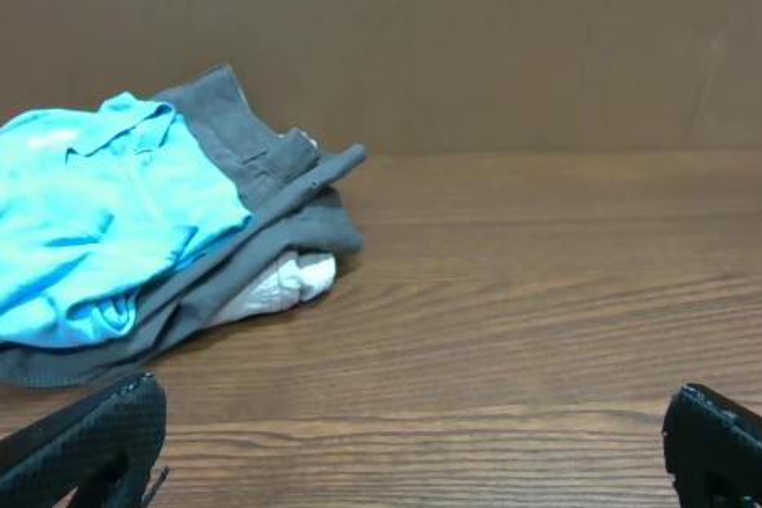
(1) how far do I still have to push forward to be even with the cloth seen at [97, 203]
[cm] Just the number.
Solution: 23.1
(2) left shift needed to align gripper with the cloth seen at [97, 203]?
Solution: yes
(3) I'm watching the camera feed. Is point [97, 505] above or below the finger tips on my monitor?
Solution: below
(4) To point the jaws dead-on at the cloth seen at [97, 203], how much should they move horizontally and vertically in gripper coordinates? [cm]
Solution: left by 20.4, down by 6.8
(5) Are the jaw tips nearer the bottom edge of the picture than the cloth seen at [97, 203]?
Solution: yes
